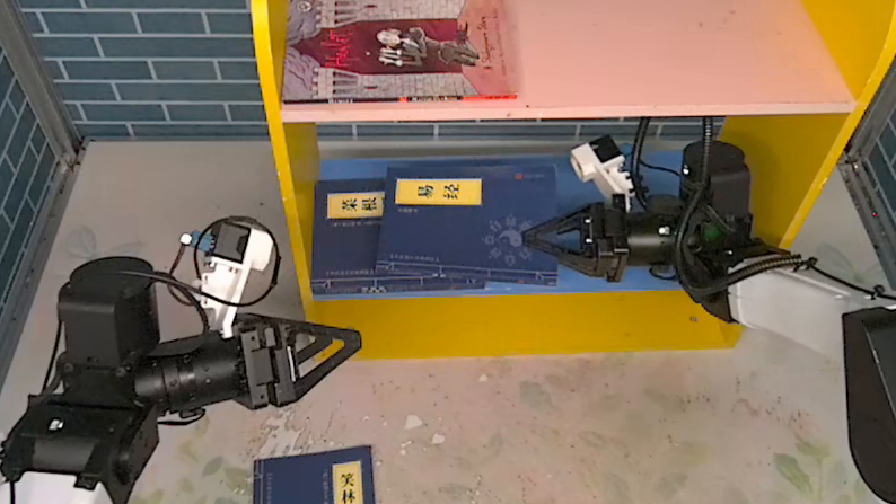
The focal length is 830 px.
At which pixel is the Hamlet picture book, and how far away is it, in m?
(368, 46), 0.738 m
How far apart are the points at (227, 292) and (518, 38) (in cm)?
34.4
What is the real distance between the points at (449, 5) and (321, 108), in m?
0.166
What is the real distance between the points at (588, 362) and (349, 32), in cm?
50.4
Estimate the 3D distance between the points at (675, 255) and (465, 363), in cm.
32.7
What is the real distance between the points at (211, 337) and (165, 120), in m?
0.699
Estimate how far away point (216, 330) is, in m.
0.655
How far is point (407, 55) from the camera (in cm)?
73.3
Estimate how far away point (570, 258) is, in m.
0.846
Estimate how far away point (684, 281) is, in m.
0.774
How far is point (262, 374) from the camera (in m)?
0.632
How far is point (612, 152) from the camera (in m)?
0.885
